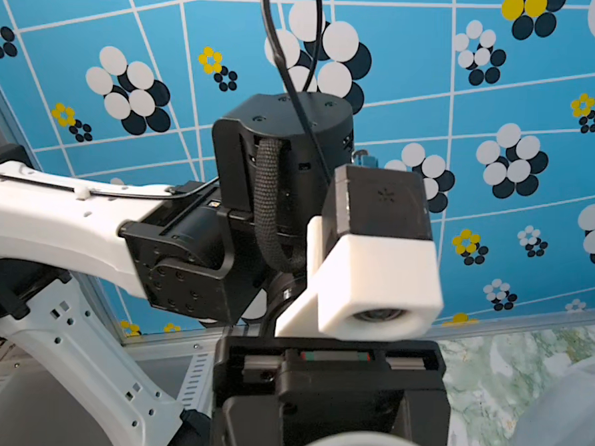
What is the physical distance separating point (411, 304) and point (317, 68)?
1.728ft

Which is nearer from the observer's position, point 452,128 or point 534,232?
point 452,128

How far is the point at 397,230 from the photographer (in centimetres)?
12.6

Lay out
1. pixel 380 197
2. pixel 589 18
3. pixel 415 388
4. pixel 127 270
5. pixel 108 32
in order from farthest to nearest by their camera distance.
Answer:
pixel 108 32
pixel 589 18
pixel 127 270
pixel 415 388
pixel 380 197

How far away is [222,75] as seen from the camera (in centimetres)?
61.8

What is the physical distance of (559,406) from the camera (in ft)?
0.96

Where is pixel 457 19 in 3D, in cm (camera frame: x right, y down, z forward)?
(20.4, -23.8, 54.8)

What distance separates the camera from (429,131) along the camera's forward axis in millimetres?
620

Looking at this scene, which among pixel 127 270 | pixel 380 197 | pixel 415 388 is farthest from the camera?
pixel 127 270

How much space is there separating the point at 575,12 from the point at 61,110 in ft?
2.26

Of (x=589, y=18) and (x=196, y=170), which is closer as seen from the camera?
(x=589, y=18)

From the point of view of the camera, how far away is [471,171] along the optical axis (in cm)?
64.1

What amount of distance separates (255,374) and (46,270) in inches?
13.56

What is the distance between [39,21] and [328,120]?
1.807ft

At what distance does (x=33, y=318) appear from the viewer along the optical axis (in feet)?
1.42

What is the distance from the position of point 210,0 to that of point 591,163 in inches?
22.28

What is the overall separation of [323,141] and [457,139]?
18.41 inches

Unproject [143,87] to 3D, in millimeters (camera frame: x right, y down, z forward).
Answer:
(-202, -170, 639)

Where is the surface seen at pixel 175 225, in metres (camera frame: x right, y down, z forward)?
(-0.073, 0.002, 0.289)

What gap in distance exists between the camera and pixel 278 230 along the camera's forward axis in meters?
0.23

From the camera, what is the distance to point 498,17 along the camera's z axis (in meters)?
0.54

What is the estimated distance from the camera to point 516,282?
72.7 centimetres

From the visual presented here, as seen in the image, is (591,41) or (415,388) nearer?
(415,388)
